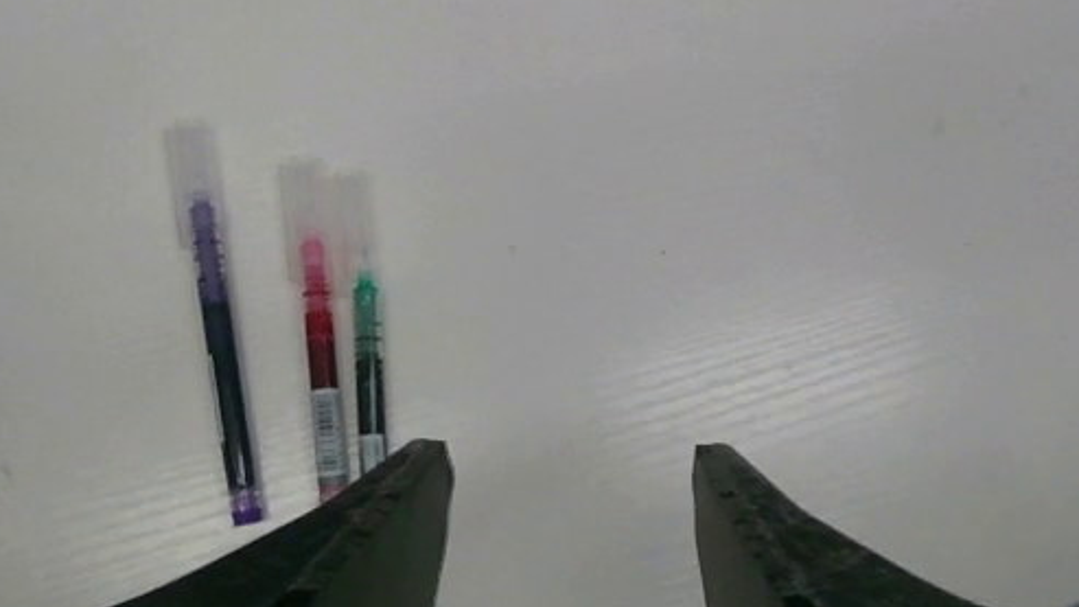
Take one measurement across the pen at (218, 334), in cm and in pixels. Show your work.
True size ≈ 14.1 cm
Endpoints: (186, 122), (248, 523)
Size in the image = sqrt((248 - 186)^2 + (523 - 122)^2) = 406 px
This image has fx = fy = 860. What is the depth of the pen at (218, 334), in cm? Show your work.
Depth = focal length * true size / size in the image = 860 * 14.1 / 406 = 29.9 cm
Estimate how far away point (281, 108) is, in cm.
30.5
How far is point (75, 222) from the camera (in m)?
0.288
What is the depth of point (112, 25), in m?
0.299
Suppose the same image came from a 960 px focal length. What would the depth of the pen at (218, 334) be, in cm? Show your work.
Depth = focal length * true size / size in the image = 960 * 14.1 / 406 = 33.3 cm
